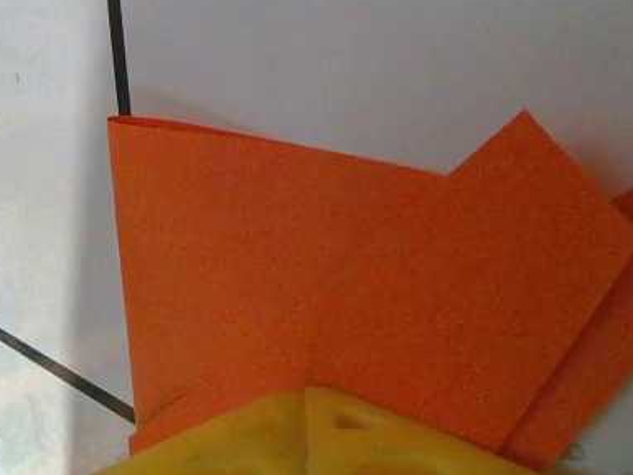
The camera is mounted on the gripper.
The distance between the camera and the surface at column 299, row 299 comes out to 8.9 cm.
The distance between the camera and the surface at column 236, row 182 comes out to 9.1 cm.
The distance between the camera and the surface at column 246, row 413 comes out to 8.4 cm.
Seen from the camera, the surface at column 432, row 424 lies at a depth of 8.0 cm.
